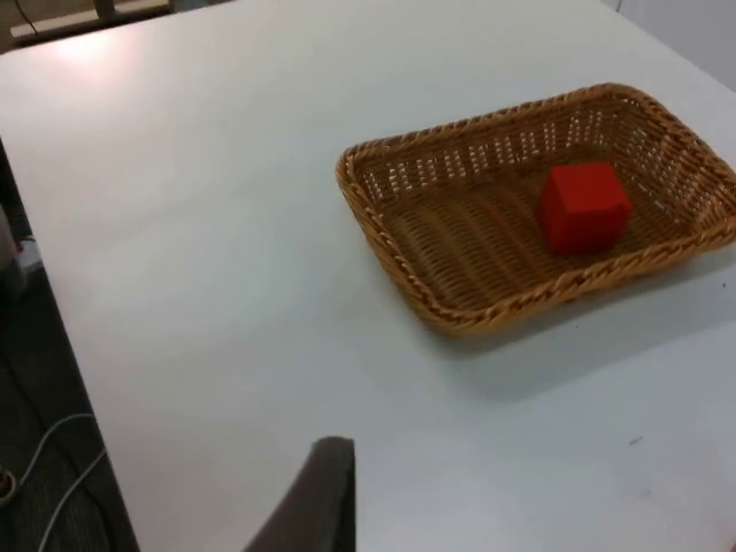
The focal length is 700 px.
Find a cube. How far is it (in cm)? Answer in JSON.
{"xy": [584, 205], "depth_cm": 51.6}
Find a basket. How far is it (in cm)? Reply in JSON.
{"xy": [380, 236], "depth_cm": 49.6}
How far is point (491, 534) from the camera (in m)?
0.43
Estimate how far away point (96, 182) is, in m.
0.61
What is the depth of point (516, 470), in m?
0.45
